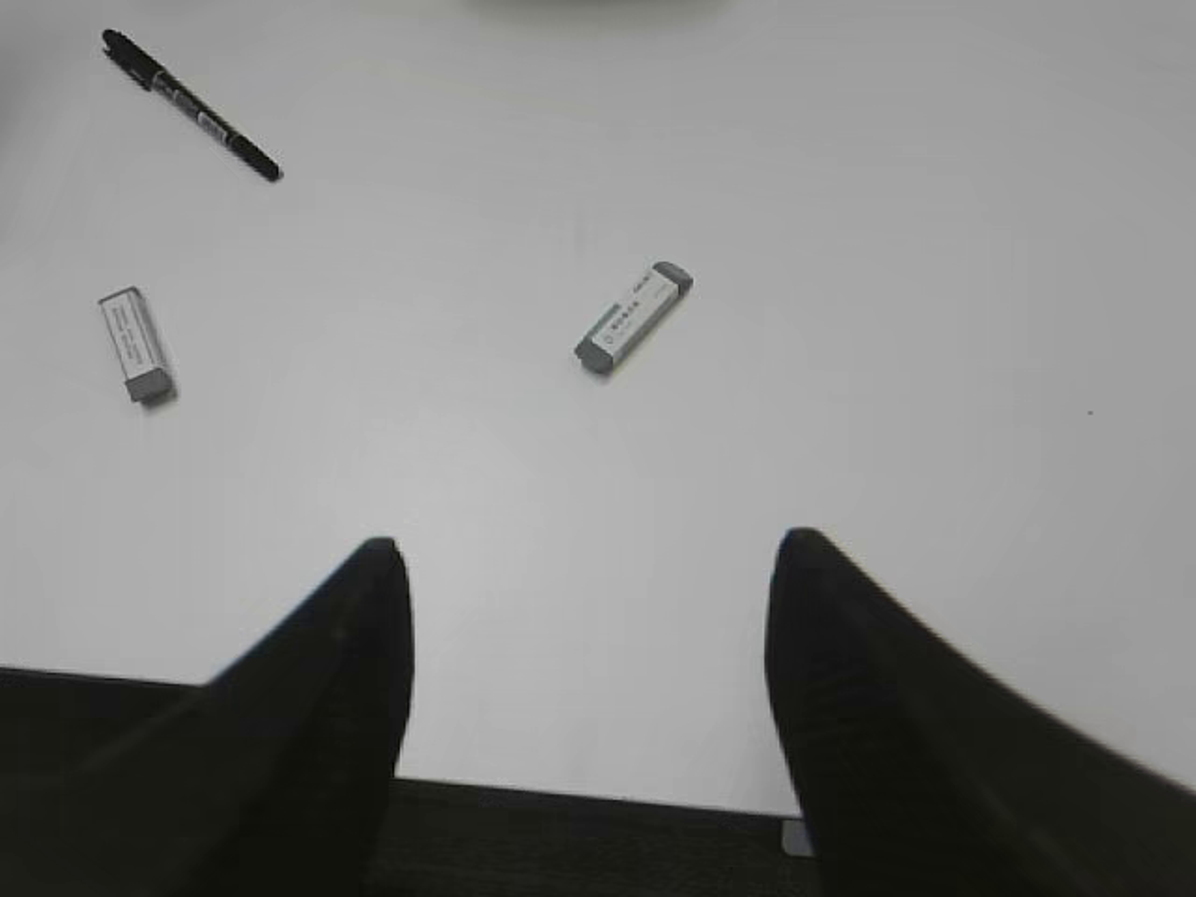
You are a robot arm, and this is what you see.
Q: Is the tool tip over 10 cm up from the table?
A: Yes
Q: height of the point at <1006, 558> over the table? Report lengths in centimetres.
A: 0.0 cm
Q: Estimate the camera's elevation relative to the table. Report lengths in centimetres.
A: 33.4 cm
